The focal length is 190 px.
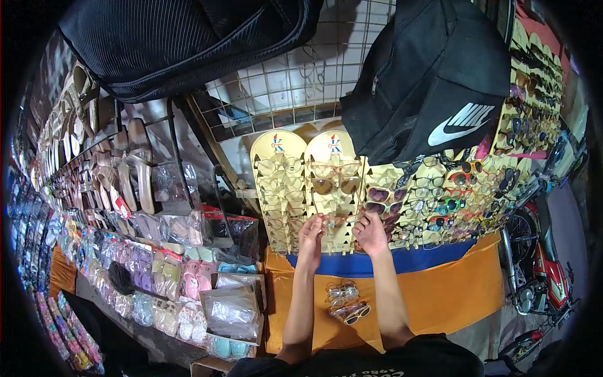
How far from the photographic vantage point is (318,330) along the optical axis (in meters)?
0.673

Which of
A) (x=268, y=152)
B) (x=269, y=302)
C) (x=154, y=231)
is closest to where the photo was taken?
(x=268, y=152)

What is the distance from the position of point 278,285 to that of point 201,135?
0.673 meters

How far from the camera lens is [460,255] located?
2.389 ft

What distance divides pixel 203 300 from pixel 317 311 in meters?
0.486

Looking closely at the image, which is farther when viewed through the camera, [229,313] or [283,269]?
[283,269]

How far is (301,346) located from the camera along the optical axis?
0.337 m

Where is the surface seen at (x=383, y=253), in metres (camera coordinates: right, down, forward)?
(0.198, 0.164, 0.455)

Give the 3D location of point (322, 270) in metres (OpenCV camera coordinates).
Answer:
(0.072, 0.348, 0.789)

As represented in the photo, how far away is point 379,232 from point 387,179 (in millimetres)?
184

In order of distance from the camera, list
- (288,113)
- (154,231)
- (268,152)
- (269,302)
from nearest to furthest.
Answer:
(288,113)
(268,152)
(154,231)
(269,302)

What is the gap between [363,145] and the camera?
1.383ft

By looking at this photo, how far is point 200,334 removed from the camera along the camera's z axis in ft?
2.085

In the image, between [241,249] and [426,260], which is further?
[426,260]

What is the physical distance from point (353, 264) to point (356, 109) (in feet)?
2.109

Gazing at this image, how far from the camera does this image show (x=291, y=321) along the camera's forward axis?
1.275ft

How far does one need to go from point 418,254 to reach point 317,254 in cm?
60.9

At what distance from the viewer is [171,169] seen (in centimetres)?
46.1

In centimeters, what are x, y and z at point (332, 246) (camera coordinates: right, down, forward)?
(10.4, 22.7, 75.6)

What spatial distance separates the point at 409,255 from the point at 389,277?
481 millimetres

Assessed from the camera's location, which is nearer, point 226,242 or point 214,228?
point 226,242

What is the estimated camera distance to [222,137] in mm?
462

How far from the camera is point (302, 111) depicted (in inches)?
18.39
